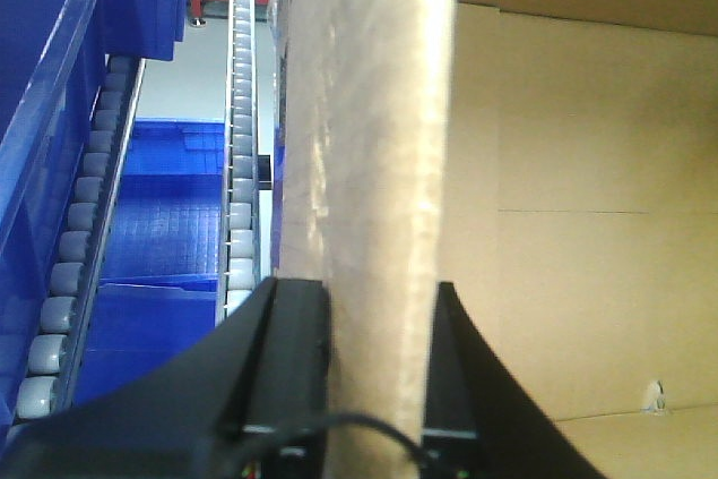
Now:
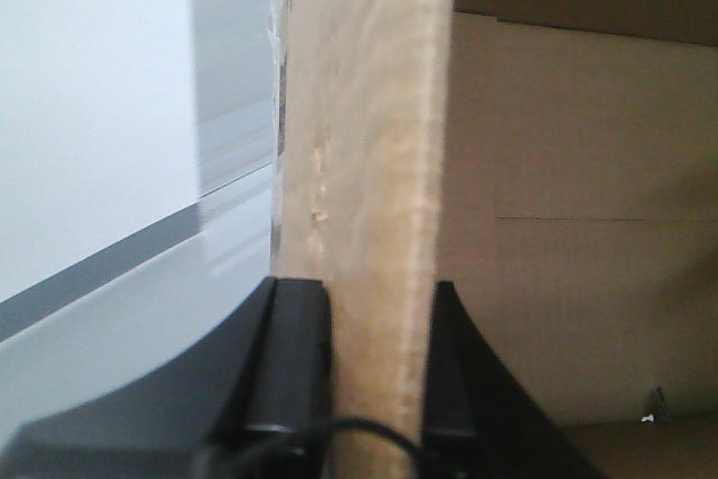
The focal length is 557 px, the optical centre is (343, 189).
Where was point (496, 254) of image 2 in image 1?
[494, 251]
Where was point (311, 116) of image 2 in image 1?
[308, 109]
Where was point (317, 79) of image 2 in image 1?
[313, 73]
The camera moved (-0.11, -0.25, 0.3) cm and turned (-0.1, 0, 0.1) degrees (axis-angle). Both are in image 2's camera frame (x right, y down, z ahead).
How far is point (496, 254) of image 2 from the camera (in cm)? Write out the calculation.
Match in image 1: (494, 251)
Lens distortion: small
Without the rotation = (494, 251) rotated by (0.1, 0, -0.1) degrees = (494, 250)
Shift in y = 250 - 254 = -4 px, too small to triangulate
Estimated depth ~ 35.0 cm
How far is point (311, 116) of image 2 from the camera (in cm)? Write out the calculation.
Match in image 1: (308, 109)
Lens distortion: small
Without the rotation = (308, 109) rotated by (0.1, 0, -0.1) degrees = (308, 108)
Shift in y = 108 - 116 = -8 px, too small to triangulate
Estimated depth ~ 14.6 cm
